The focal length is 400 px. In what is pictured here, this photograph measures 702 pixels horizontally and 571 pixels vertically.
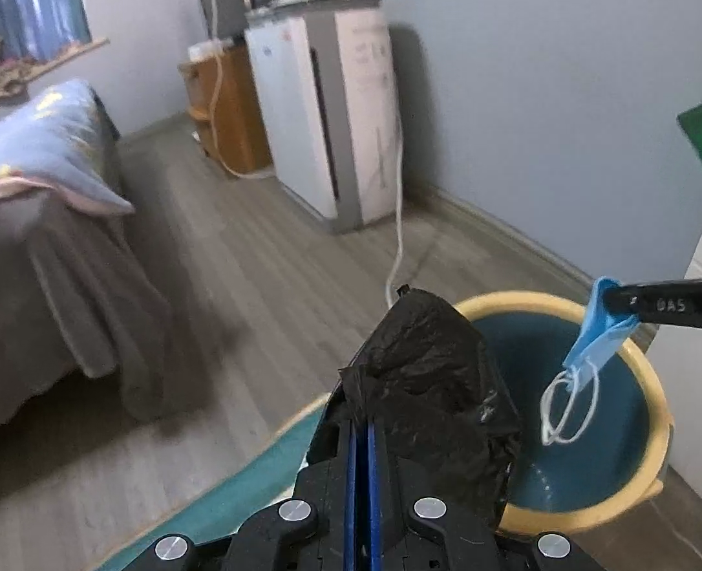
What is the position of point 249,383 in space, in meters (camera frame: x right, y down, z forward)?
(-0.187, 0.176, 0.697)

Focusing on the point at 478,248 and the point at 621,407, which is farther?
the point at 478,248

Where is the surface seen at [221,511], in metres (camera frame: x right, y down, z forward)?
(-0.111, 0.185, 0.280)

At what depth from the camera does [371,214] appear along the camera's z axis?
3.464ft

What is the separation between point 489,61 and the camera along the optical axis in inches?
26.60

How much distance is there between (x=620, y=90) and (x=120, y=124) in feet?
10.090

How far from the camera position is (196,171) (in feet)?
5.402

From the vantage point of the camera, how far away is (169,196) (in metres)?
1.479

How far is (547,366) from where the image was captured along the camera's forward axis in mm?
429

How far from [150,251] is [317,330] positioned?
2.303ft

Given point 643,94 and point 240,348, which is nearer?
point 643,94

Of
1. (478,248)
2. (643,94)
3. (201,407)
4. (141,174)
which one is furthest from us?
(141,174)

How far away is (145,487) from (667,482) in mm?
863

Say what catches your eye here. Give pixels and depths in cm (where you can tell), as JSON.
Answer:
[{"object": "bed", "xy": [8, 216]}, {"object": "mask", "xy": [599, 339], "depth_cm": 21.9}, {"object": "crumpled black plastic bag", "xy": [428, 377]}, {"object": "teal rug", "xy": [221, 488], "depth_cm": 29.8}, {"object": "round bin", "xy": [657, 397], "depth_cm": 28.0}, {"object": "white appliance", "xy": [337, 99], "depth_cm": 83.6}]

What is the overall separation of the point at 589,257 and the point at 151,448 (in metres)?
0.893

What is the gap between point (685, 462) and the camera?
401 millimetres

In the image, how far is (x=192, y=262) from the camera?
1.049 m

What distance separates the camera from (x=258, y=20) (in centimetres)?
83.9
